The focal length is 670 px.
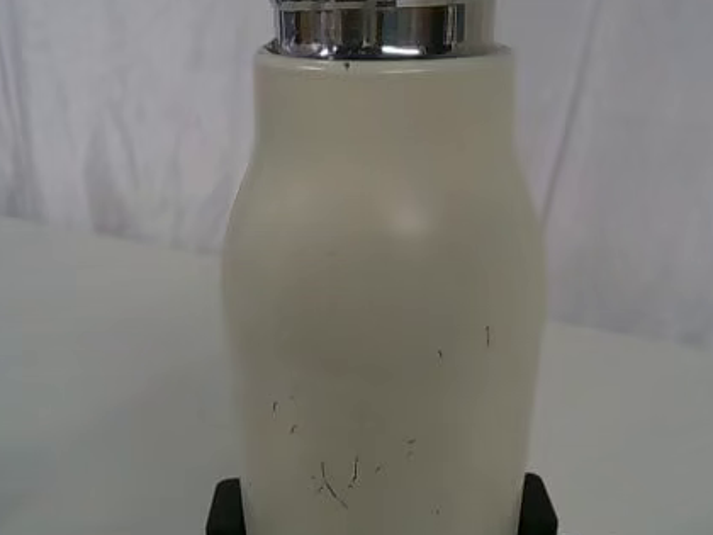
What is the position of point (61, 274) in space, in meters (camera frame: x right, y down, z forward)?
(-0.248, 0.006, 0.559)

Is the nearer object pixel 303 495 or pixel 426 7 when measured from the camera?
pixel 426 7

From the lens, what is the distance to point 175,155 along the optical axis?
0.603m

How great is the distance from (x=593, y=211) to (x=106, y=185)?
0.449 metres

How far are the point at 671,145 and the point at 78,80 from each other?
1.652 feet

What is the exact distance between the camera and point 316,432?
0.127 m

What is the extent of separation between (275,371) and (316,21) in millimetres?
63

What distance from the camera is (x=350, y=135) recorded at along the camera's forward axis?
0.111m

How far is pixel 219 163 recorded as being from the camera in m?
0.589

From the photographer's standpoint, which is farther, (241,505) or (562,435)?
(562,435)

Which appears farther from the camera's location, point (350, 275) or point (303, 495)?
point (303, 495)

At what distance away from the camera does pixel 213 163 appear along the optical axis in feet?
1.941

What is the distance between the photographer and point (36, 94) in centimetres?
64.2

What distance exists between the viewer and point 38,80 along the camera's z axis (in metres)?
0.635

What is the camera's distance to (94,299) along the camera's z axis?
0.516 m

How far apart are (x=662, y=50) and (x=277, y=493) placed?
1.289 ft

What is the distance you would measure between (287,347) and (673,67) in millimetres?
391

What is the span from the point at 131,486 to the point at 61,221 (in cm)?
44.7

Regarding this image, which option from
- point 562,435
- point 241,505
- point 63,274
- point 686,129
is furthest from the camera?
point 63,274

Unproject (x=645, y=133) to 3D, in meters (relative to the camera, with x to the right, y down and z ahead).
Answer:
(0.190, -0.088, 0.439)

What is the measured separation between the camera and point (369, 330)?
0.377ft

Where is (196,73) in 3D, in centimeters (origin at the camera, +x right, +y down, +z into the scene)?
(-13.5, -16.3, 56.6)

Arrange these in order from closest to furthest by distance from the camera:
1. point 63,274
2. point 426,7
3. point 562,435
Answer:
point 426,7 < point 562,435 < point 63,274
